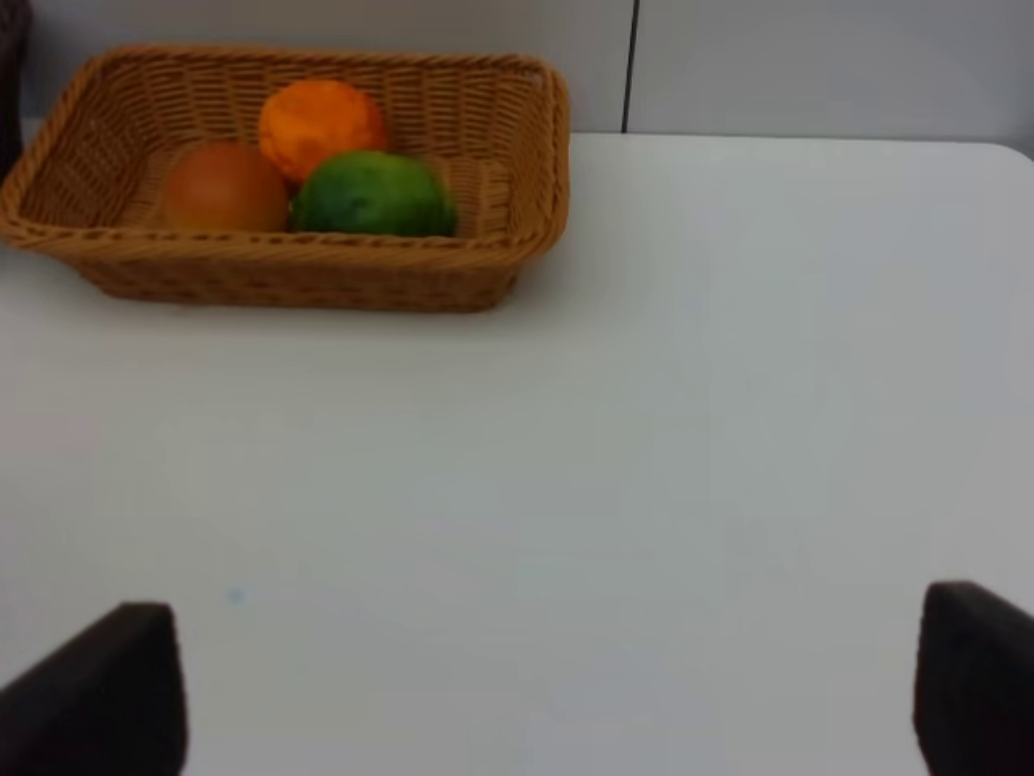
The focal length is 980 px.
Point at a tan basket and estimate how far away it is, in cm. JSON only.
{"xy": [293, 265], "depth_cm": 49.5}
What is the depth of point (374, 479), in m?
0.477
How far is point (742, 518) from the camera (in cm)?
46.3
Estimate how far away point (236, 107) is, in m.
0.630
